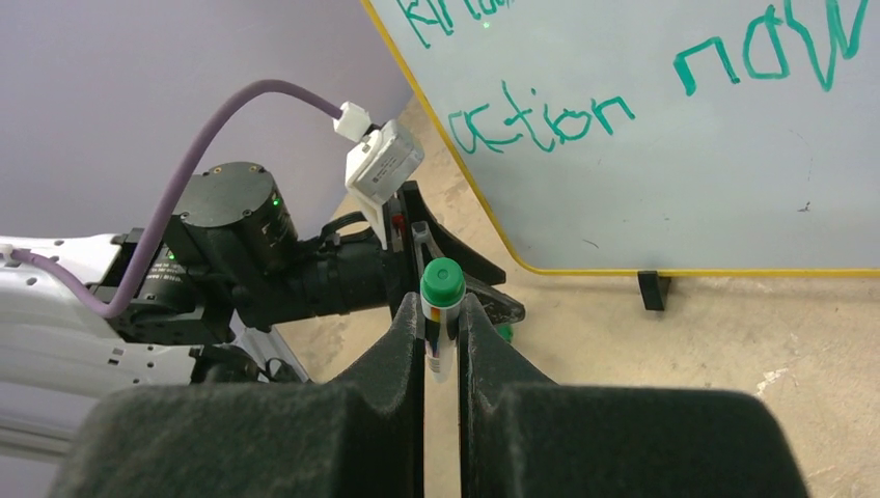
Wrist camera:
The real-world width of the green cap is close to one centimetre.
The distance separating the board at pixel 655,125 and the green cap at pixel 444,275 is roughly twenty centimetres.
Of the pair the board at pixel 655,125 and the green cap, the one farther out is the board.
